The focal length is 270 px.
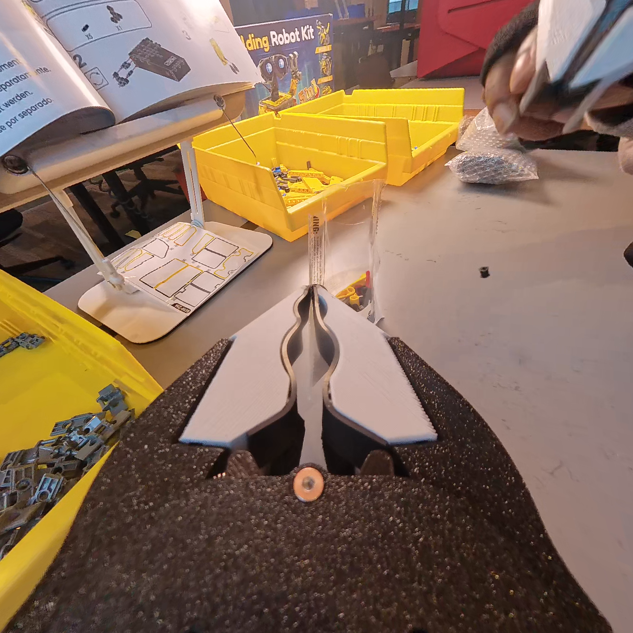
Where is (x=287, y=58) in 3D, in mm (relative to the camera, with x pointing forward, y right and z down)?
(508, -56, -493)

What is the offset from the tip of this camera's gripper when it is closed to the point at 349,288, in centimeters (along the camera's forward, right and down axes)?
(1.9, 2.1, -0.3)

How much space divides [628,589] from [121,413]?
1.048ft

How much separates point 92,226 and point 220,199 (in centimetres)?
227.1

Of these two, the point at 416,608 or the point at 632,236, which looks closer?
the point at 416,608

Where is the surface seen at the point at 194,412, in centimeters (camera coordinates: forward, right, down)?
(7.0, -3.2, 2.5)

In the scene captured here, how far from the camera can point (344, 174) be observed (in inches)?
18.83

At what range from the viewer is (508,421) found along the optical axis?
0.615 ft

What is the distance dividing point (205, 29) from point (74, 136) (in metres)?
0.169

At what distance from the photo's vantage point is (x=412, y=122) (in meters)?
0.556

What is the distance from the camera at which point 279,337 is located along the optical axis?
9.7 centimetres

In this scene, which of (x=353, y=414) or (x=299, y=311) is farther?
(x=299, y=311)

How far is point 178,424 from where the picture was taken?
0.220 ft

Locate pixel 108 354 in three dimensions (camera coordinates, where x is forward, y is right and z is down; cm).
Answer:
(15.8, -12.4, 2.3)

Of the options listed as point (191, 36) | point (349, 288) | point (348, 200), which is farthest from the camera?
point (191, 36)

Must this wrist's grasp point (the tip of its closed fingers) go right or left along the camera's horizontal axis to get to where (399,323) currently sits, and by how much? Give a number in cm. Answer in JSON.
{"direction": "right", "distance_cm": 8.1}

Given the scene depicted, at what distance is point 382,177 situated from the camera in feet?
1.380

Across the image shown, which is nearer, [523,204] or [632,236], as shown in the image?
[632,236]

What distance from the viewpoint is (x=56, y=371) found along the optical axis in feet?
0.854

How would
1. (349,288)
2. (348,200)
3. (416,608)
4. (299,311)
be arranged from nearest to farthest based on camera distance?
(416,608), (299,311), (348,200), (349,288)

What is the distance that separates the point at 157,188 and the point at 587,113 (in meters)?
2.731

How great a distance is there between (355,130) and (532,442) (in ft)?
1.501

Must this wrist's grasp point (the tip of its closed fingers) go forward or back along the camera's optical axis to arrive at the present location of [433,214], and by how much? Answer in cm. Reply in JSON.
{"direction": "forward", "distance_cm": 24.0}

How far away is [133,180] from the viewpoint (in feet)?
7.911

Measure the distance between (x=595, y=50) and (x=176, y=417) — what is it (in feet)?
0.594

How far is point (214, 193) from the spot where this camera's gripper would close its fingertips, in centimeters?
42.6

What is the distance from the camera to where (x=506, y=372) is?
0.212 meters
